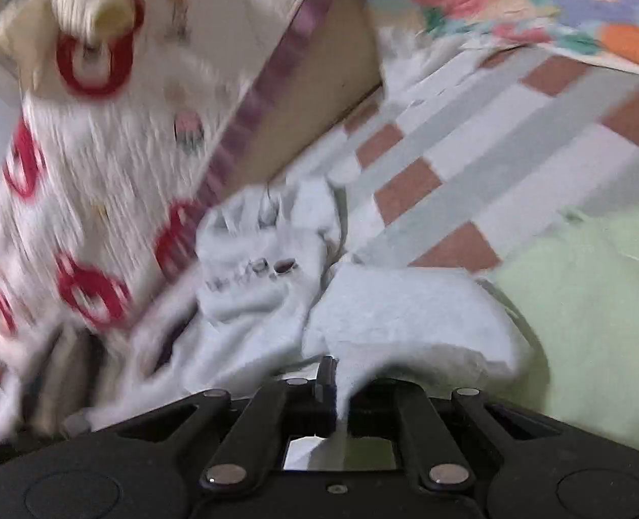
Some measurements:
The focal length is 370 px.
1. Compute the norm of the vector from the surface at x=614, y=156 to the surface at x=421, y=102. Tell me briefly.
Best guess: 30.2 centimetres.
2. How far off is the surface at x=154, y=199 from whoever took this picture? Tell me briefly.
Maybe 73.3 centimetres.
3. From where this photo was taken, how far away is the surface at x=186, y=40? Tell me briefly.
The depth is 55.2 centimetres.
4. checking depth order, the surface at x=77, y=73 or the surface at x=35, y=309 nearer the camera? Tell me briefly.
The surface at x=77, y=73 is the nearer one.
5. How much is the distance from the surface at x=154, y=199 to the surface at x=35, y=309? Tell me briefly.
Around 62.1 centimetres, point to point.
